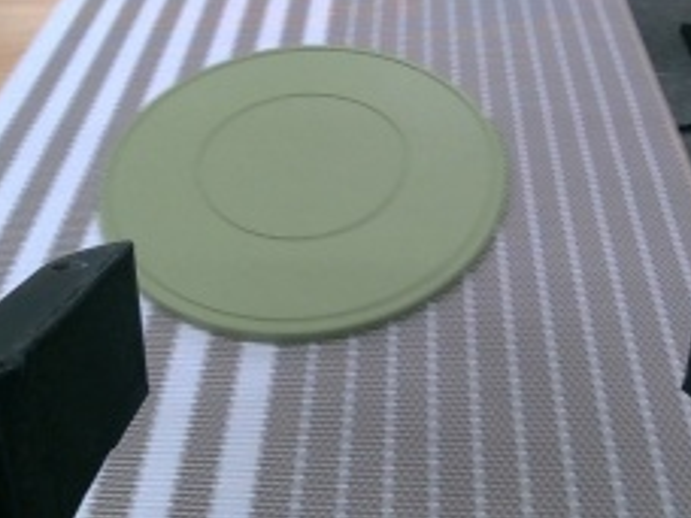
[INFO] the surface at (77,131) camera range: 289 mm
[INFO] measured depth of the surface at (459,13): 334 mm
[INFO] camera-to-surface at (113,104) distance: 300 mm
